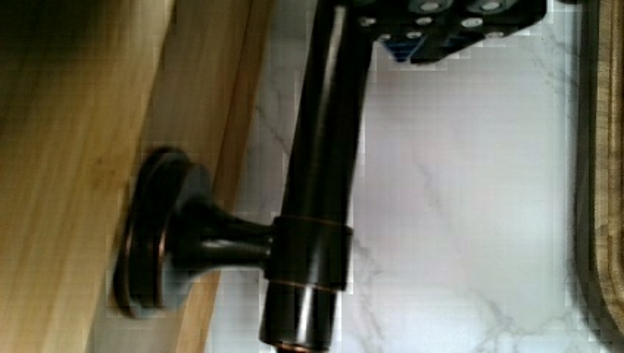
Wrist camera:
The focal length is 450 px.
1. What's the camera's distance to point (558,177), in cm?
22.8 cm.
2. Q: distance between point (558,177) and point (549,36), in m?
0.079 m.
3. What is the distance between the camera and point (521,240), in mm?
221 mm.
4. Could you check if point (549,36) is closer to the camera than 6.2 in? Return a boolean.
False
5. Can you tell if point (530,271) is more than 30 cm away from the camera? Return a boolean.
False
